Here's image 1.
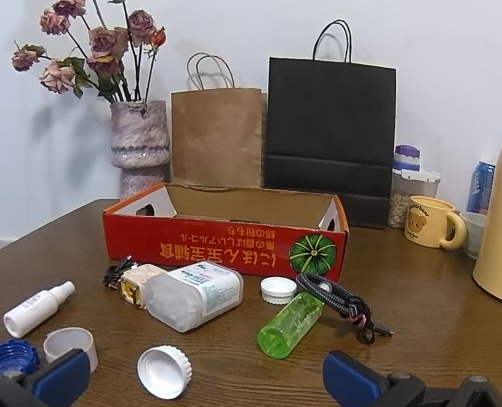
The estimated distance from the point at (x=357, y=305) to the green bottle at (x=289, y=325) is 74 millimetres.
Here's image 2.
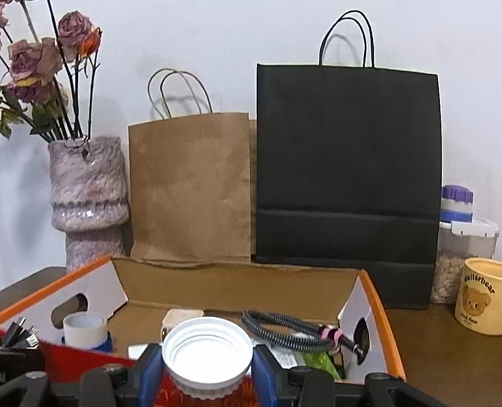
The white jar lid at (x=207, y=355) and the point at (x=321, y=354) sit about 175 millimetres from each other.
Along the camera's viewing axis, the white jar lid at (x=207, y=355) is 135 millimetres out.
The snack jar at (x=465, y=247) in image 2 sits 448 millimetres from the camera.
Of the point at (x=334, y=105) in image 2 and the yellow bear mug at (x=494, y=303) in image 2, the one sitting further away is the point at (x=334, y=105) in image 2.
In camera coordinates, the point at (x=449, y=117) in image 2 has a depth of 536 millimetres.
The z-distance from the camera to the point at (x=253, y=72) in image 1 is 790 millimetres.
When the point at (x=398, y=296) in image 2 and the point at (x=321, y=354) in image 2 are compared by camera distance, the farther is the point at (x=398, y=296) in image 2.
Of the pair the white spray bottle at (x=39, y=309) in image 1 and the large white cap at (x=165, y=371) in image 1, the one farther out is the white spray bottle.
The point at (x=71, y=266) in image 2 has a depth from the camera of 542 millimetres.
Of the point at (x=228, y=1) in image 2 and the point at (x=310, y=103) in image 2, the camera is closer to the point at (x=310, y=103) in image 2.
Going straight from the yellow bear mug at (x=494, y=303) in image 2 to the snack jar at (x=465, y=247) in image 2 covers 103 millimetres.
